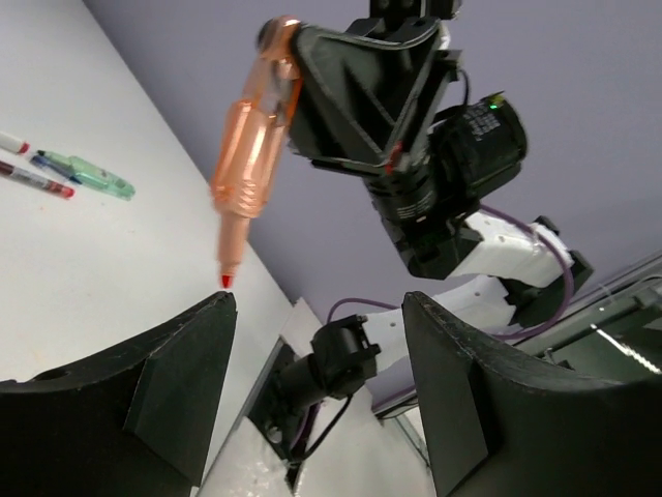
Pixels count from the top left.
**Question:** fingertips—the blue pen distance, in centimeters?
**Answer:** About 38.4 cm

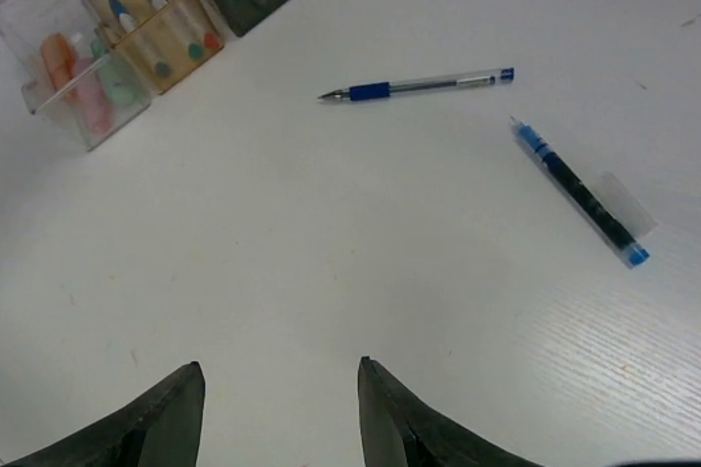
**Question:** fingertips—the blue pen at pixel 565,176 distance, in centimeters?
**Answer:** About 25.4 cm

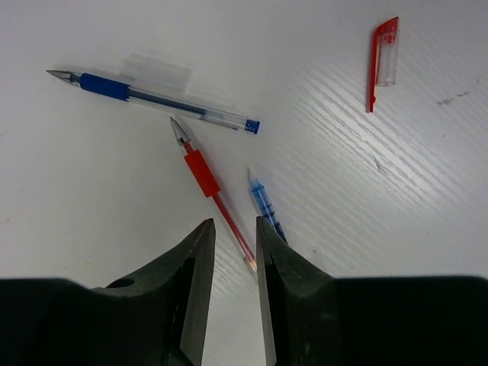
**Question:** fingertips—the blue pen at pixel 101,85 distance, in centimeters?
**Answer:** About 12.1 cm

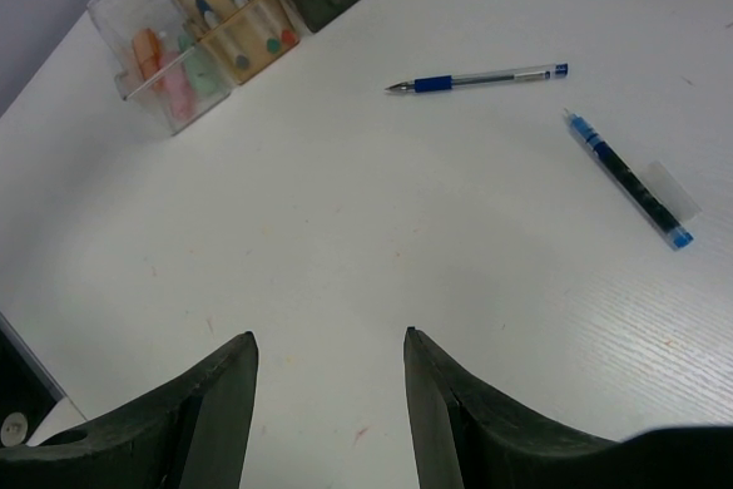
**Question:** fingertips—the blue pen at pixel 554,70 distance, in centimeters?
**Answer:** About 31.2 cm

